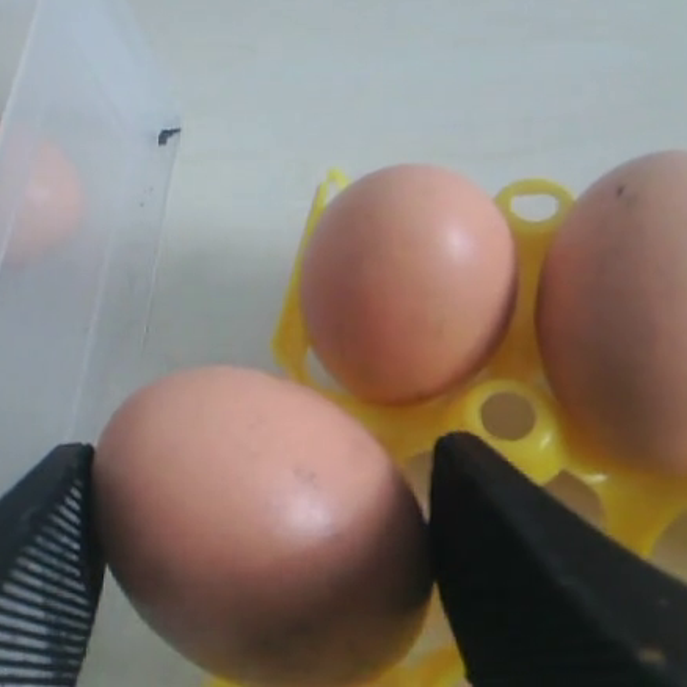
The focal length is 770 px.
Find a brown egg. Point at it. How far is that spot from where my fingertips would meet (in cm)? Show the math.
Where the fingertips would meet: at (264, 498), depth ≈ 12.0 cm
Brown egg: at (258, 537), depth ≈ 9.6 cm
Ahead = object depth − fingertip depth = 9.6 − 12.0 = -2.4 cm
Right of the fingertips ≈ -0.1 cm
Down from the fingertips ≈ -0.2 cm
Total distance = √(ahead² + right² + down²) = √((-2.4)² + (-0.1)² + (-0.2)²) = 2.4 cm
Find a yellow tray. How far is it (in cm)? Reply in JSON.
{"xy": [512, 413], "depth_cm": 13.9}
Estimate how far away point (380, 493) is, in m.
0.104
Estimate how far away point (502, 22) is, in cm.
24.3
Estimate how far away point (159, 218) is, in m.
0.234
